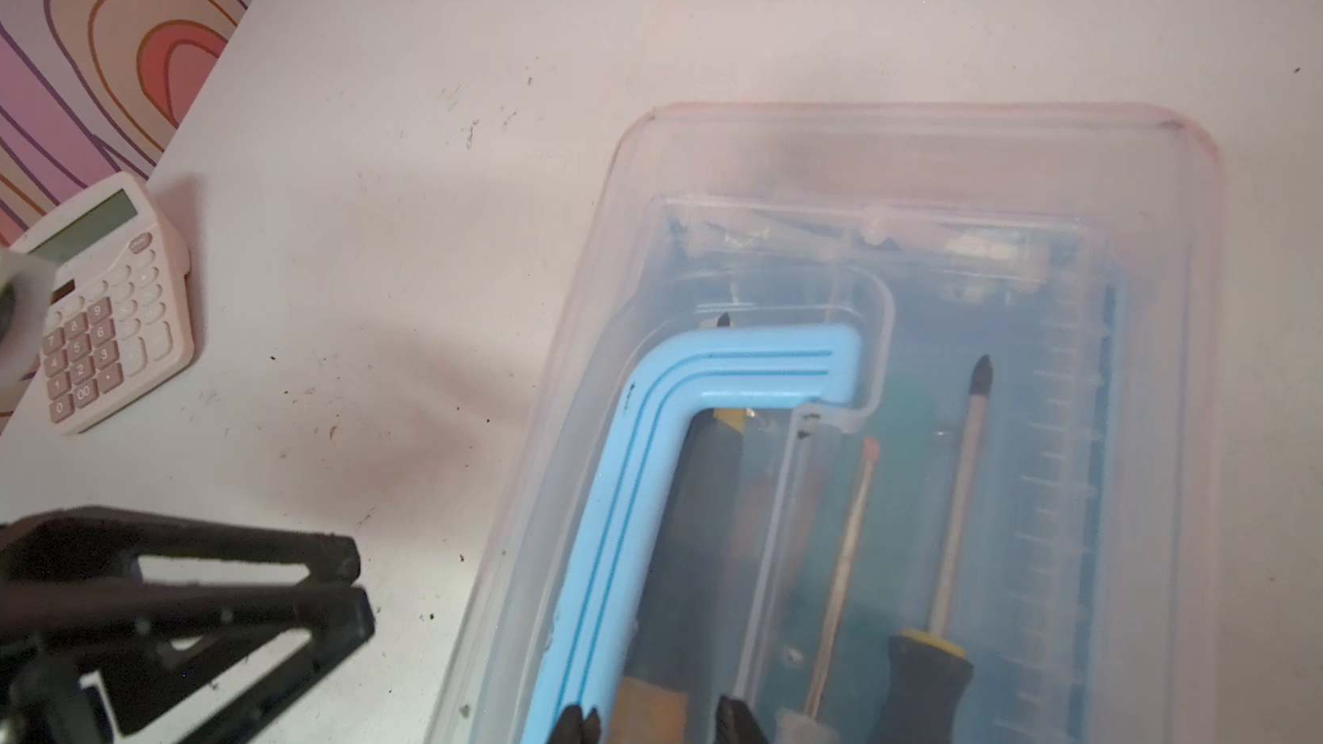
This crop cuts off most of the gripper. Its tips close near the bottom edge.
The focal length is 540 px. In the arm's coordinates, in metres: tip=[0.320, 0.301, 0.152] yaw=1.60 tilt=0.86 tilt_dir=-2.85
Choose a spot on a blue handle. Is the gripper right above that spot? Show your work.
Blue handle: at (773, 369)
Going straight down, the gripper lands at: (735, 678)
Error right in the picture ≈ 0.028 m
Error up in the picture ≈ 0.086 m
Picture right, in the arm's axes = (cos(yaw), sin(yaw)) = (cos(1.60), sin(1.60)) = (-0.029, 1.000)
Picture up, in the arm's axes = (-sin(yaw), cos(yaw)) = (-1.000, -0.029)
Move = error right × picture right + error up × picture up = 0.028 × (-0.029, 1.000) + 0.086 × (-1.000, -0.029) = (-0.087, 0.026) m
New position = tip + move = (0.320, 0.301) + (-0.087, 0.026) = (0.233, 0.327) m
Distance to move = √((-0.087)² + 0.026²) = 0.091 m
Lined up (within 0.02 m)? 0.091 ≥ 0.02, so no
